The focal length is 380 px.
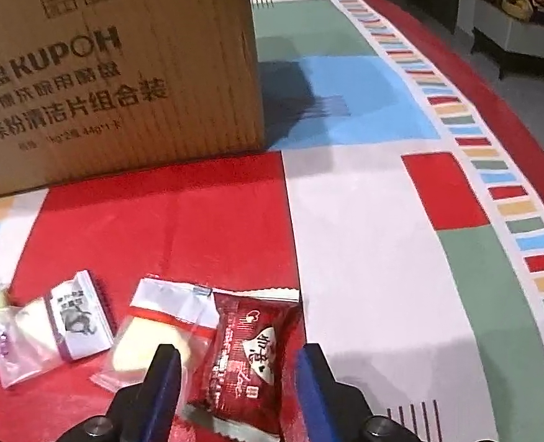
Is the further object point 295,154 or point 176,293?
point 295,154

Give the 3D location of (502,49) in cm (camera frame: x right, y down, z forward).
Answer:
(130.5, -97.9, 171.5)

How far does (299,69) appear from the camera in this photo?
1.006ft

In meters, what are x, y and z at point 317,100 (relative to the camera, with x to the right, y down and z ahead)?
(0.034, -0.087, 0.268)

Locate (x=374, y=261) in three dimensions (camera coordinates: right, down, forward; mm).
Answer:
(47, 18, 171)

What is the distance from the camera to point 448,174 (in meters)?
0.21

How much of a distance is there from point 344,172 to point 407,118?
78mm

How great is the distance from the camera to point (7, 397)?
13.1cm

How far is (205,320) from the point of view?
15.1 cm

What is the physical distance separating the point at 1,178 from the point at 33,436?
177 millimetres

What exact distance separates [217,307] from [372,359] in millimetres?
65

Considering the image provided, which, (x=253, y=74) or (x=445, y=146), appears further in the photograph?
(x=445, y=146)

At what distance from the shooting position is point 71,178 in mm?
226

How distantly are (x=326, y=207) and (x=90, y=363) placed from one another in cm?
13.7

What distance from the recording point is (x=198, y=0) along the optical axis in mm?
152

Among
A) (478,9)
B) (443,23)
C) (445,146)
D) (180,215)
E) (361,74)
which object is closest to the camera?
(180,215)

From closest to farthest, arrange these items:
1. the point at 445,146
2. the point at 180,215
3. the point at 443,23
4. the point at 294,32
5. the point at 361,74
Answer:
1. the point at 180,215
2. the point at 445,146
3. the point at 361,74
4. the point at 294,32
5. the point at 443,23

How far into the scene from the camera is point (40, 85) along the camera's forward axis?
0.560 feet

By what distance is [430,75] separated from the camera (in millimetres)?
291

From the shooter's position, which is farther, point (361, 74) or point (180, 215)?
point (361, 74)

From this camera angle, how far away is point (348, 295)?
16.0 centimetres

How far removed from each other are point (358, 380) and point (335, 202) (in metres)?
0.09

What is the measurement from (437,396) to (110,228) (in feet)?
0.59
